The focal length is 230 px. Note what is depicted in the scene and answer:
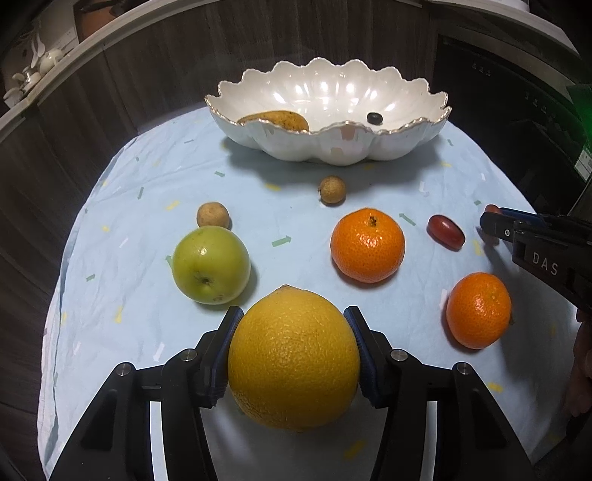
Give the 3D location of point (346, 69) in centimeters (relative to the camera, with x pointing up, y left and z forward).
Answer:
(28.2, -8.3, 30.0)

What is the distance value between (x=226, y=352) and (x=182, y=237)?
13.0cm

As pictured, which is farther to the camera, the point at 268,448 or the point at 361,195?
the point at 361,195

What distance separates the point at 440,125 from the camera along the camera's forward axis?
17.1cm

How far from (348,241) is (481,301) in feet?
0.28

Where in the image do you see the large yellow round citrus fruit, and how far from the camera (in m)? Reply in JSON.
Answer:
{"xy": [294, 359], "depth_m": 0.064}

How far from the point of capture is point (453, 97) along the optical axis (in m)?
0.49

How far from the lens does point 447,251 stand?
150 mm

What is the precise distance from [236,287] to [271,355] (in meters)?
0.07

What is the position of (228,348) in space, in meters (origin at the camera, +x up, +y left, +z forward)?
(-0.041, 0.026, 0.080)

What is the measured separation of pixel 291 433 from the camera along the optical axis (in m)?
0.09

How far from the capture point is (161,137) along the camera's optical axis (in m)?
0.31

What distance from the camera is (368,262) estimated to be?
0.405ft

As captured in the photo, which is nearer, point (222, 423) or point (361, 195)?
point (222, 423)

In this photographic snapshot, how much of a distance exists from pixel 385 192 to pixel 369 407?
0.17 m

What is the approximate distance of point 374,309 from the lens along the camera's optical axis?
13.1cm

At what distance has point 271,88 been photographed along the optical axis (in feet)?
0.99

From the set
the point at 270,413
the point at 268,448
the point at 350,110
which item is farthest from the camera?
the point at 350,110
